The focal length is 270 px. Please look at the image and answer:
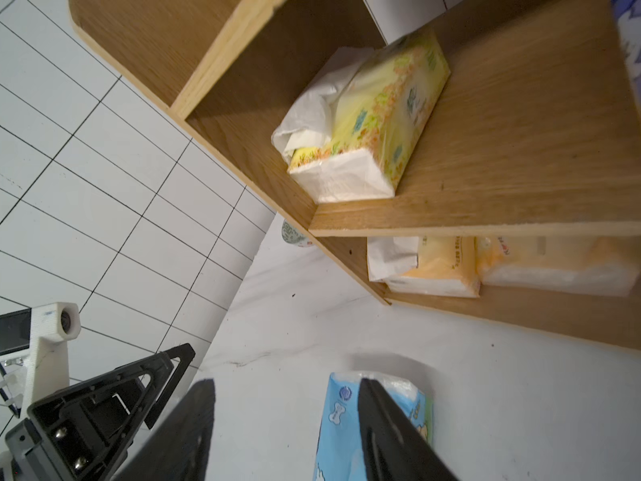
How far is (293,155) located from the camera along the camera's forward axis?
0.254m

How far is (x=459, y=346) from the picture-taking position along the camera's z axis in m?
0.304

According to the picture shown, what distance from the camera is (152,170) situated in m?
0.553

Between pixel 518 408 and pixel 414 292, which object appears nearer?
pixel 518 408

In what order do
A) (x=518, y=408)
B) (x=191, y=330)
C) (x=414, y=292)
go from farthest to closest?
(x=191, y=330) > (x=414, y=292) > (x=518, y=408)

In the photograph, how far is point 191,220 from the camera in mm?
615

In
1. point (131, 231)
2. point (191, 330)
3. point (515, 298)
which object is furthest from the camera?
point (191, 330)

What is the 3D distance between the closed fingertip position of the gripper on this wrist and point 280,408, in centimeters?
36.2

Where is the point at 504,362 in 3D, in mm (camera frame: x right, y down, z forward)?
(169, 107, 275)

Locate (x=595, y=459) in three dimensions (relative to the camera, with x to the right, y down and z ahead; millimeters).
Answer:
(191, 143, 215)

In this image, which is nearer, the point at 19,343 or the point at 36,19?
the point at 19,343

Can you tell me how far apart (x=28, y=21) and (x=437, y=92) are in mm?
671

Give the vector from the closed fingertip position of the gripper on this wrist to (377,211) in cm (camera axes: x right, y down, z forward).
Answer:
(5.6, -7.3, 13.4)

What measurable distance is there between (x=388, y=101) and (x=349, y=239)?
0.479 feet

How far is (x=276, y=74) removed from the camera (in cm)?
24.9

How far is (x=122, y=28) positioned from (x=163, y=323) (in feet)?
1.878

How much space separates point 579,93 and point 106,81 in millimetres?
691

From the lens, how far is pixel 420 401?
0.882 feet

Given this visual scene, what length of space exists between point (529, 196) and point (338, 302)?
313 mm

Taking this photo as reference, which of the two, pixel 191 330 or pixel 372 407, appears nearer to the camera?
pixel 372 407

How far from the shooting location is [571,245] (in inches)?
9.27

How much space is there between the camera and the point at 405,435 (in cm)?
7.0

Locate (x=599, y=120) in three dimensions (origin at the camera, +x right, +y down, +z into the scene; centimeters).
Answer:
(14.5, -5.9, 16.2)

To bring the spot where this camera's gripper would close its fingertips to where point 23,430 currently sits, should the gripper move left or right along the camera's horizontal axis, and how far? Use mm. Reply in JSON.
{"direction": "left", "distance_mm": 188}

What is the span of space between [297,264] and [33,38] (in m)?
0.610

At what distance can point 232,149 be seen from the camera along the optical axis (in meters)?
0.220

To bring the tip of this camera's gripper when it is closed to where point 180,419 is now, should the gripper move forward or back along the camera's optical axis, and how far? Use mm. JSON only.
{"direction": "back", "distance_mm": 26}
